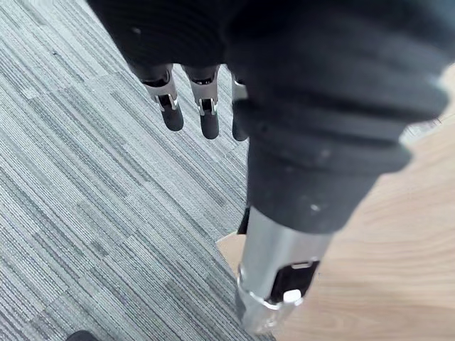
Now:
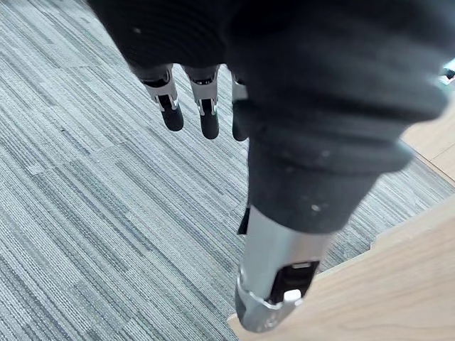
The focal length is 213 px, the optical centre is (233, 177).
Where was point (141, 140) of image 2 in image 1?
hidden
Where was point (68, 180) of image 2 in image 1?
[64, 106]
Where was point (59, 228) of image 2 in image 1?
[59, 153]
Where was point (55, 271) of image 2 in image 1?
[58, 190]
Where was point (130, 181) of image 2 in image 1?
[127, 114]
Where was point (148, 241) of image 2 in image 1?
[146, 172]
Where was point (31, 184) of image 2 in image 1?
[28, 108]
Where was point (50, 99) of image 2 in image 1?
[39, 18]
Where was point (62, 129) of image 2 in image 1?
[54, 52]
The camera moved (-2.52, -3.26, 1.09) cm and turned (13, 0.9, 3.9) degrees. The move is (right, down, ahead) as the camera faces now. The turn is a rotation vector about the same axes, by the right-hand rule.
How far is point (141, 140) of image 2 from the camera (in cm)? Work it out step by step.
In image 1: hidden, so can't triangulate
Depth: about 81.2 cm
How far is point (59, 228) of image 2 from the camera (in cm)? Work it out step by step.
In image 1: (59, 153)
Lens distortion: small
Corrected for the turn = (59, 153) rotated by (-13, -0.9, -3.9) degrees = (53, 214)
Disparity in y = 214 - 228 = -14 px
Pixels from centre = 214 - 177 = 37 px
Depth = (focal length * move down - pixels from centre * move ahead) / disparity = (213 * (-3.26) - 37 * 1.09) / (-14) = (-694.38 - 40.33) / (-14) = -734.71 / (-14) = 52.5 cm
